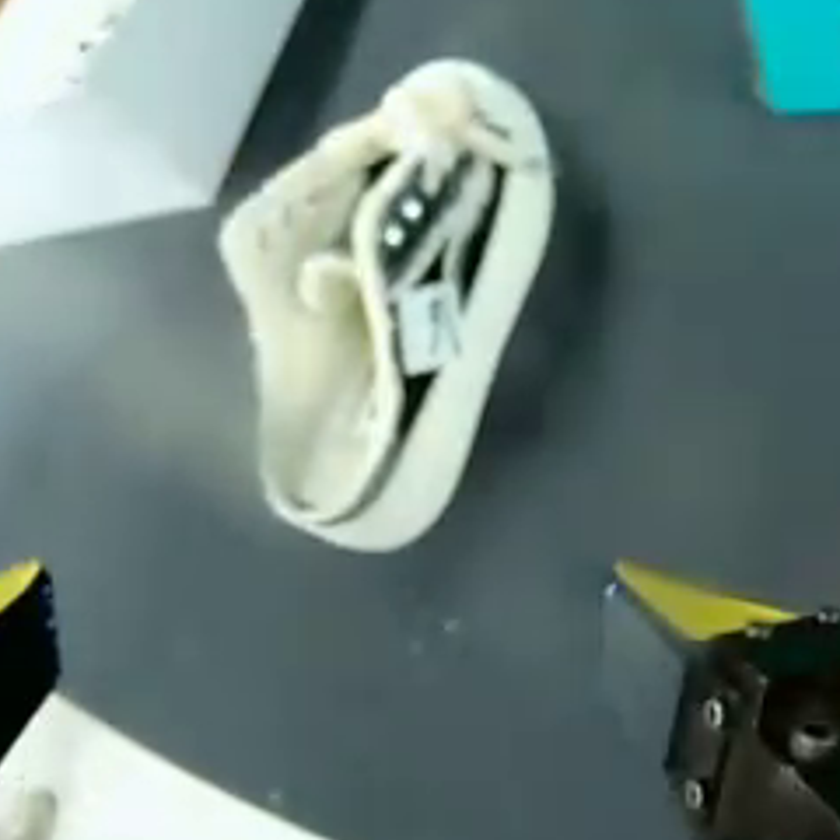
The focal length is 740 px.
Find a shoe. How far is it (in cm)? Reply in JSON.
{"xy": [383, 260], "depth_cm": 29.4}
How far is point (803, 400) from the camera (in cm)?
24.9
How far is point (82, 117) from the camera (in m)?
0.481
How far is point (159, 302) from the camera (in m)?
0.523
